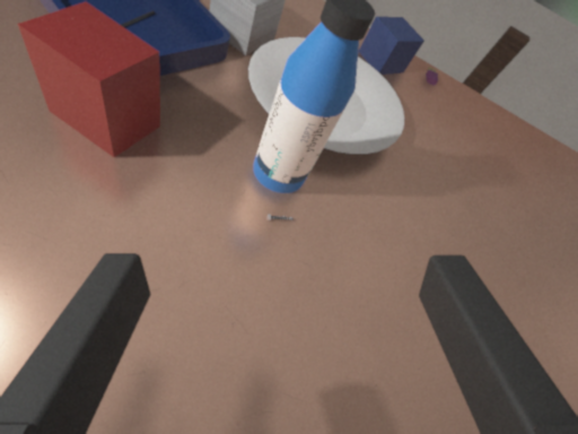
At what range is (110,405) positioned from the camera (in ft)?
0.647

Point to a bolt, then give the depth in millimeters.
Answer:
(279,217), 296 millimeters

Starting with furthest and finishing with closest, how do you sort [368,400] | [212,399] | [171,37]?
1. [171,37]
2. [368,400]
3. [212,399]

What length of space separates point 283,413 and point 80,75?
0.851 ft

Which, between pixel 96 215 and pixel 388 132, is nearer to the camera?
pixel 96 215

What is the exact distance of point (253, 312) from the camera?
0.250 meters

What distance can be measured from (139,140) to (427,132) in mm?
338

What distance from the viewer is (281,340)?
245 millimetres

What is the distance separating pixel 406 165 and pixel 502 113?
253mm

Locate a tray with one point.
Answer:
(166, 29)

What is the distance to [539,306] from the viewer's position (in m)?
0.336

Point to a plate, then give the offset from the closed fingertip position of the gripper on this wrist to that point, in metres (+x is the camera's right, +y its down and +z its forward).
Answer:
[362, 114], offset (0.090, -0.144, 0.278)

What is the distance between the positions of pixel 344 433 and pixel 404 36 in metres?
0.447

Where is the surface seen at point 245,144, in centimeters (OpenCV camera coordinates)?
(-4.2, -7.1, 33.3)

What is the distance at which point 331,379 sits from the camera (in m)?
0.242

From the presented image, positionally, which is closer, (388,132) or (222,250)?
(222,250)

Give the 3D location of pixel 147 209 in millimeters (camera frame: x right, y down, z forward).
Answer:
(-111, -6, 267)

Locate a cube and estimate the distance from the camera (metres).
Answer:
(248,22), 0.374 metres

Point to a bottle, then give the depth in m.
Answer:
(312, 95), 0.225 m

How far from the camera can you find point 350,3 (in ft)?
0.656

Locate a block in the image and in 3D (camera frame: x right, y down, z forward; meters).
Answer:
(95, 76), at (-0.126, -0.091, 0.222)

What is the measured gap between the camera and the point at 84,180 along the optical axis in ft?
0.867

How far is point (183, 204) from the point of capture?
279 mm
